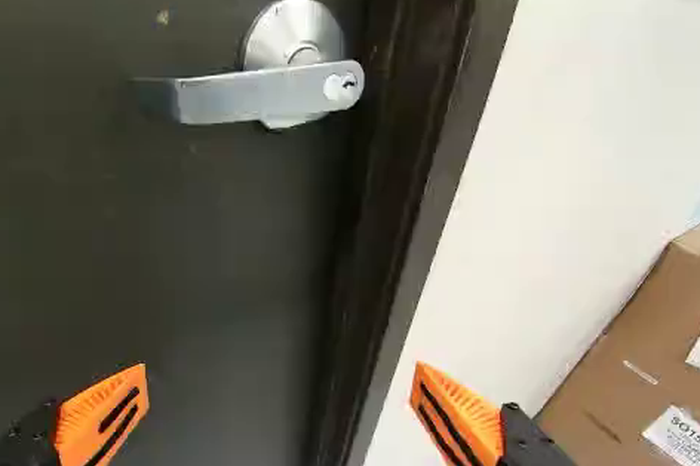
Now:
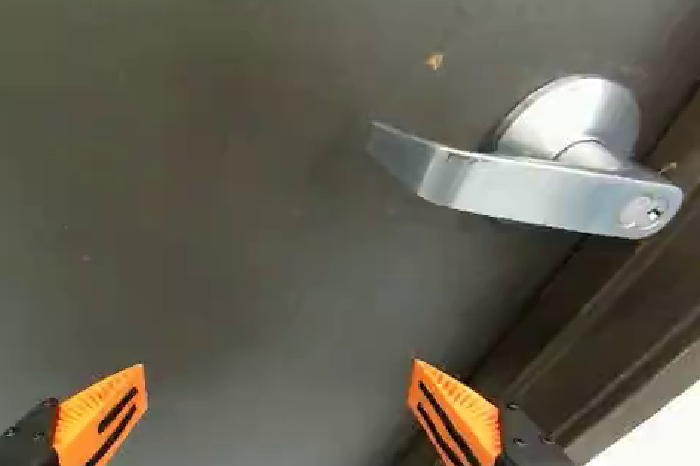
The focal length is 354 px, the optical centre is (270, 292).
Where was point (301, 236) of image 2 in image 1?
[126, 191]
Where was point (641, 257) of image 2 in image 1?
[382, 126]
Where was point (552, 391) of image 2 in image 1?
[373, 250]
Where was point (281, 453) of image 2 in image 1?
[210, 397]
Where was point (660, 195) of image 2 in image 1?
[345, 69]
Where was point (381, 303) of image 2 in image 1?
[225, 229]
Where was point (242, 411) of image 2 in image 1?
[156, 371]
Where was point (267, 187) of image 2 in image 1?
[74, 156]
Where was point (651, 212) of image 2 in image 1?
[347, 85]
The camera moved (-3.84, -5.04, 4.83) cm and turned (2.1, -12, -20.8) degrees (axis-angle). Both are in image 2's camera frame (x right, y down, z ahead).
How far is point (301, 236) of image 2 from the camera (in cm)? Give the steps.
Match in image 1: (126, 191)
Lens distortion: small
Without the rotation = (126, 191) rotated by (-2.1, 12, 20.8) degrees = (246, 180)
Parallax in y = 180 - 236 = -56 px
Pixels from centre = 180 - 292 = -112 px
Depth = (focal length · move down - pixels from centre · move ahead) / parallax = (354 · (-5.04) - (-112) · 4.83) / (-56) = (-1784.16 - (-540.96)) / (-56) = -1243.2 / (-56) = 22.2 cm
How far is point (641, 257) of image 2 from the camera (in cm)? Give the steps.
Match in image 1: (382, 126)
Lens distortion: too large to triangulate
Depth by eye ≈ 20.5 cm
